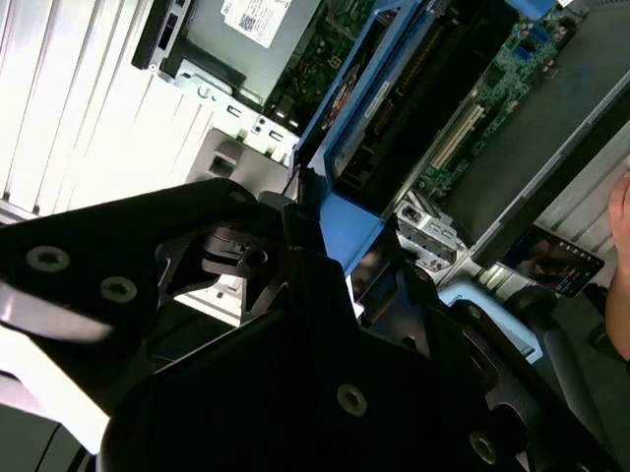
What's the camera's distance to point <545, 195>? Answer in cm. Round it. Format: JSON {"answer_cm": 34}
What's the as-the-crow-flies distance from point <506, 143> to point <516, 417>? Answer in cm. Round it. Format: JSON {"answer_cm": 40}
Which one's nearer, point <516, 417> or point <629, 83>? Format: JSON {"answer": "point <516, 417>"}
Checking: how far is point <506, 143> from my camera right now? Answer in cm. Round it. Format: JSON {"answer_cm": 43}
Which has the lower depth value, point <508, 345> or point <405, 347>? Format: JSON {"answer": "point <405, 347>"}
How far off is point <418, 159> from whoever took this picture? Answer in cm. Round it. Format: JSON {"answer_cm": 13}
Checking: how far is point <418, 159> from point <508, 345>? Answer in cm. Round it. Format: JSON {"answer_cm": 6}
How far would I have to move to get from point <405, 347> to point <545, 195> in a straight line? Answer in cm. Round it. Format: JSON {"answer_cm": 32}
